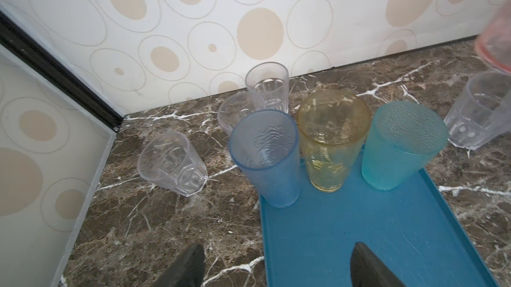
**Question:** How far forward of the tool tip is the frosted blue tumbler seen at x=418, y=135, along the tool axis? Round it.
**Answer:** 6in

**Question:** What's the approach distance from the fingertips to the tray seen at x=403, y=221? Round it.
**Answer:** 6in

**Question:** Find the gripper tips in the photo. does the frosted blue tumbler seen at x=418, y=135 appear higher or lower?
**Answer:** Higher

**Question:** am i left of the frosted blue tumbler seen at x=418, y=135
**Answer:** Yes

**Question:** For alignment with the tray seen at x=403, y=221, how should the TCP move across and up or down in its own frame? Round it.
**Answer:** Right by 7in, down by 5in

